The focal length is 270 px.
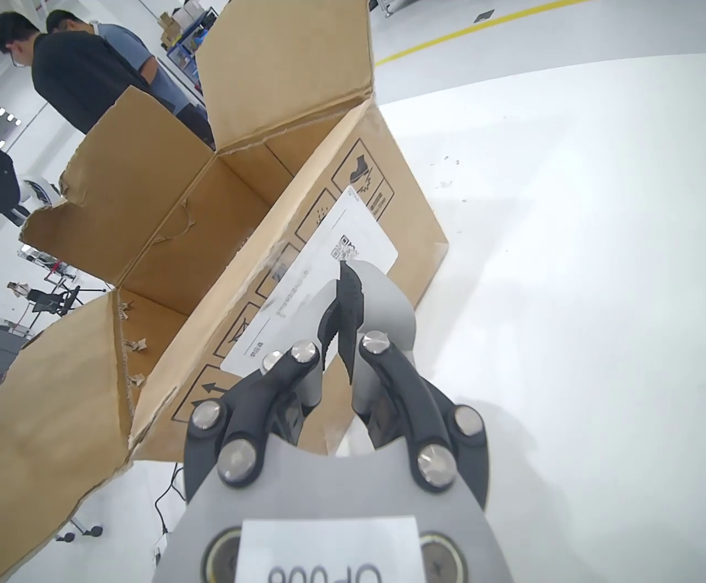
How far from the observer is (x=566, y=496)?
13.5cm

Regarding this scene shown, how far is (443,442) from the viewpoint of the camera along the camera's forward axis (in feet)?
0.197

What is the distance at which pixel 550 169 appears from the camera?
9.16 inches

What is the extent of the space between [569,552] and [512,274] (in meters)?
0.178

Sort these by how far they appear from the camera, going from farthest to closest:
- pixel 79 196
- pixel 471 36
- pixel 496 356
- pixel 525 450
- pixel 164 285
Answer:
pixel 471 36, pixel 164 285, pixel 79 196, pixel 496 356, pixel 525 450

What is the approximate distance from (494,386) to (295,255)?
16.5 cm

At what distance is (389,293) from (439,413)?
0.136 feet

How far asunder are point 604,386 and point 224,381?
224mm

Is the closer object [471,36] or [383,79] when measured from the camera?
[471,36]

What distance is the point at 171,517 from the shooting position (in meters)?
1.147

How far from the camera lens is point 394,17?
2.617 meters

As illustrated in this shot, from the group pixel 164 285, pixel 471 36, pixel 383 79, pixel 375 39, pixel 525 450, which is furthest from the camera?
pixel 375 39

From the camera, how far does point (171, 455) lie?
5.38 inches

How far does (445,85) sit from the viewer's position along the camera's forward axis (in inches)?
59.04

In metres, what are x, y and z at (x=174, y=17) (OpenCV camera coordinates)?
(-2.242, -3.606, 3.246)

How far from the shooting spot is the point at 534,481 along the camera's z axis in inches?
5.77

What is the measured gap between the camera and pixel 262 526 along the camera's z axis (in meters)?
0.047

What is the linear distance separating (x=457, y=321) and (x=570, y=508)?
0.132 meters

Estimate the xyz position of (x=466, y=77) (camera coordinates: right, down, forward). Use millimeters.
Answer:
(717, -1180, 1424)

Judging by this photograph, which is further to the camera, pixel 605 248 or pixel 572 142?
pixel 572 142

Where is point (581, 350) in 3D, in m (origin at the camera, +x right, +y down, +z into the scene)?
(0.157, 0.044, 0.162)

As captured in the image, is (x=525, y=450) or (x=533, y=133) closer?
(x=525, y=450)

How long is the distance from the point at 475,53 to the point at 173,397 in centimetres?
217.7
